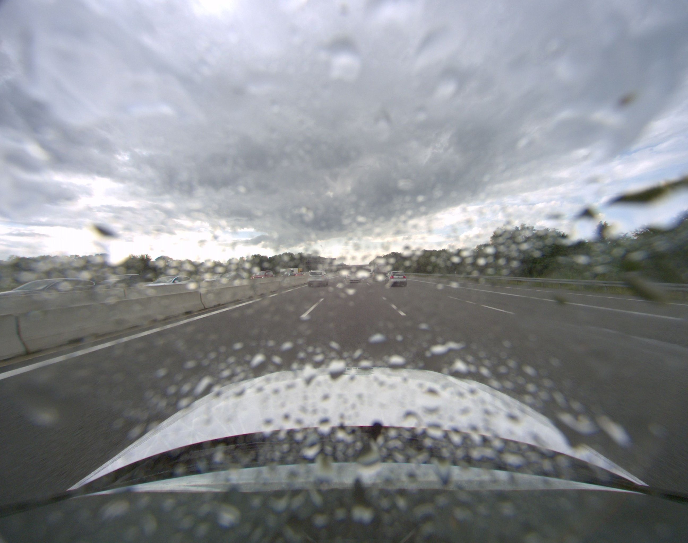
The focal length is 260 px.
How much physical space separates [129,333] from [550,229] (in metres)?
67.4

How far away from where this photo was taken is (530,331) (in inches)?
244

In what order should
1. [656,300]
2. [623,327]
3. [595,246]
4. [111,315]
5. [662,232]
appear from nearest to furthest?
[623,327] < [111,315] < [656,300] < [662,232] < [595,246]

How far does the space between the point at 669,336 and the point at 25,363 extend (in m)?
12.3

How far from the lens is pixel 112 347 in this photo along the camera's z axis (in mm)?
5629

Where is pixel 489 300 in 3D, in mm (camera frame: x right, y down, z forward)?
(6838, 1440, 12552)

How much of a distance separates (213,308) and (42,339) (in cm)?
620

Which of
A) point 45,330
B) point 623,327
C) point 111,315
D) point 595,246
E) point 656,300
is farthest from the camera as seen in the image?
point 595,246

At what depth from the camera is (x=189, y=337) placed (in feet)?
20.4

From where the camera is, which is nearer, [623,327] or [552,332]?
[552,332]

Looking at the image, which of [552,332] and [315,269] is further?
[315,269]

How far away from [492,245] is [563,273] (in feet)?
39.4

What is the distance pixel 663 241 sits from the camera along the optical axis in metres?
21.4

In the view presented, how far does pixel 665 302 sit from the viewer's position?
34.8 feet

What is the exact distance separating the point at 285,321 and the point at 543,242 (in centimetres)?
4532

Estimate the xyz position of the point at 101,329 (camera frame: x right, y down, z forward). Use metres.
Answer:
(-6.37, 1.50, 6.63)

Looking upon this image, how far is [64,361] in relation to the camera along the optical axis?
474cm

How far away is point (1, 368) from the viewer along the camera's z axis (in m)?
4.19

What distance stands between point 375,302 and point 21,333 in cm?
1062

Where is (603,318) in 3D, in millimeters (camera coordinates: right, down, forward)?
(7497, 1403, 7573)

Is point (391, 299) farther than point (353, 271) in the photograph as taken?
No

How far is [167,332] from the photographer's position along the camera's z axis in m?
7.09

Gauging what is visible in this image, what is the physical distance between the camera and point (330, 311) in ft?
32.1
